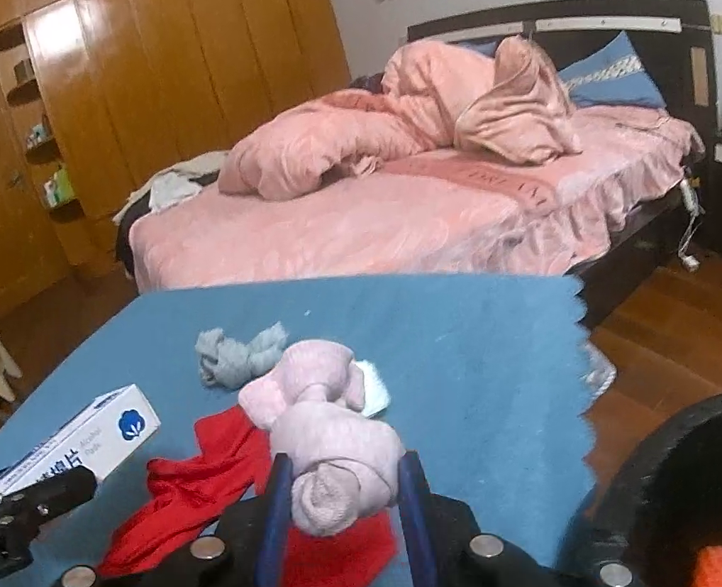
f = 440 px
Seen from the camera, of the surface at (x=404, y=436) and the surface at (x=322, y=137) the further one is the surface at (x=322, y=137).
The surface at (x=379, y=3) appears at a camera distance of two hundred seventy-two centimetres.
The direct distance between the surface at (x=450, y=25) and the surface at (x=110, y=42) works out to two hundred twenty-four centimetres.
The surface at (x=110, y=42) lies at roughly two hundred twenty-eight centimetres from the camera.
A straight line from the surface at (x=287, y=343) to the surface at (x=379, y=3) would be three hundred twenty-two centimetres long.
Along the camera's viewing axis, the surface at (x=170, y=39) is two hundred fifty-three centimetres out.
